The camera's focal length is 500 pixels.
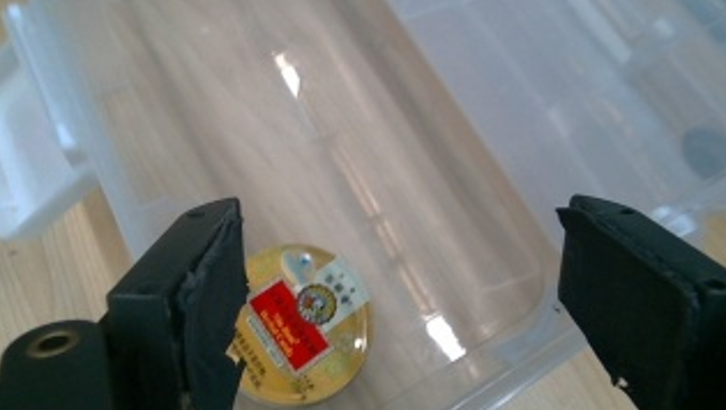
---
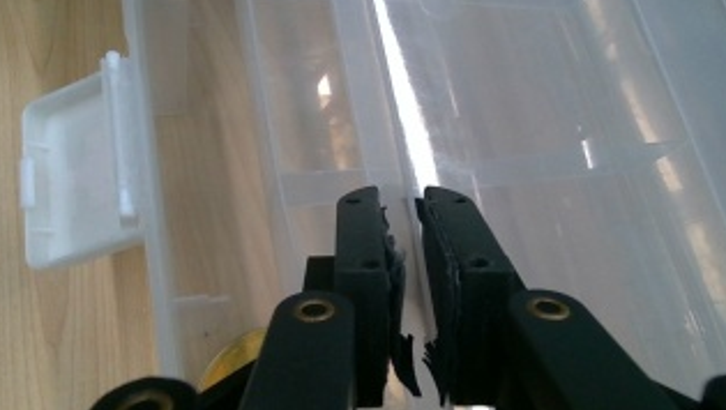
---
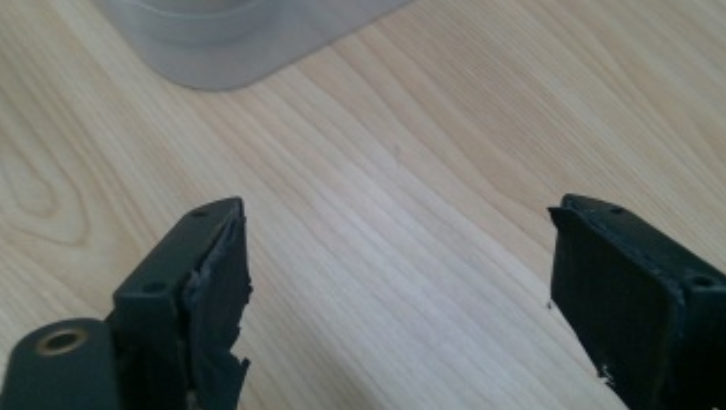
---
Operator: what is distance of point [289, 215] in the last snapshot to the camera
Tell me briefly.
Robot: Depth: 6.6 inches.
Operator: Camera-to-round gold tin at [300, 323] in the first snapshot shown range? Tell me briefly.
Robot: I'd say 8.5 inches.
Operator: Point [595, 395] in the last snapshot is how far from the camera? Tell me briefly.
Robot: It's about 6.5 inches away.
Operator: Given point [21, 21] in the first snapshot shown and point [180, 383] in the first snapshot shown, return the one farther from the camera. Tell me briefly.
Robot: It would be point [21, 21] in the first snapshot shown.
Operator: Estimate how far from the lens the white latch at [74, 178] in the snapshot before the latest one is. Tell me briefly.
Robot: Around 7.4 inches.
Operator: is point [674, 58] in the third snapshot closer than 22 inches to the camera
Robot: yes
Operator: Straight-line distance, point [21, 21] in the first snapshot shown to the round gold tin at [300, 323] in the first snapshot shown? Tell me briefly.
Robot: 6.0 inches or so.
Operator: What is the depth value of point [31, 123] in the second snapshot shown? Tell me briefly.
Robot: Roughly 7.6 inches.
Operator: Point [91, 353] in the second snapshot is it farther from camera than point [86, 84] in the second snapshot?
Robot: yes
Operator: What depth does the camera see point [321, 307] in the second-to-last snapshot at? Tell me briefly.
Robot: 3.0 inches, roughly.
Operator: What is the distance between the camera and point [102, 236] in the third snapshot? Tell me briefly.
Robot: Point [102, 236] in the third snapshot sits about 5.8 inches away.
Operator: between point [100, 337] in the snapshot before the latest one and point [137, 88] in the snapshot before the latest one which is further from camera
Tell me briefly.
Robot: Probably point [100, 337] in the snapshot before the latest one.
